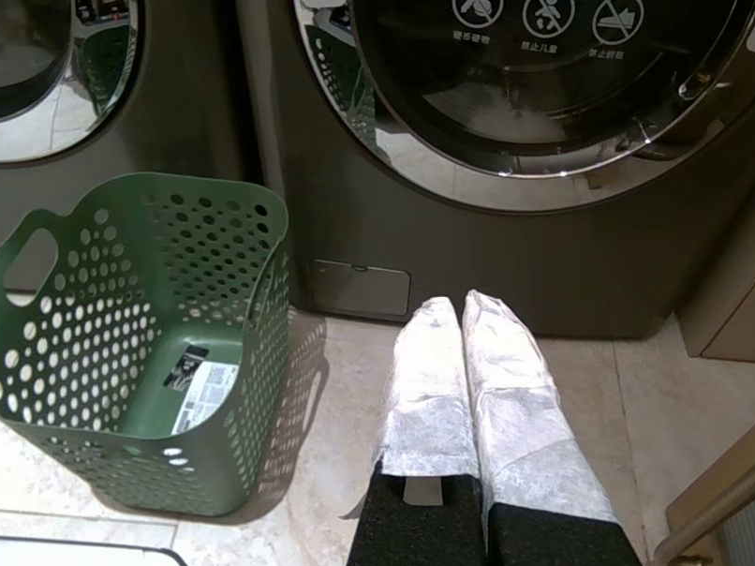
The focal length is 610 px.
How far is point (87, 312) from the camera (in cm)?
80.1
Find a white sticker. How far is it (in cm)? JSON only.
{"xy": [214, 378], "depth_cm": 97.7}
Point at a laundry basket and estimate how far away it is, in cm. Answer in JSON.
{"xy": [130, 368], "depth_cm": 91.4}
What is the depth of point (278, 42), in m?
0.69
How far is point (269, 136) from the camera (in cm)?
79.6
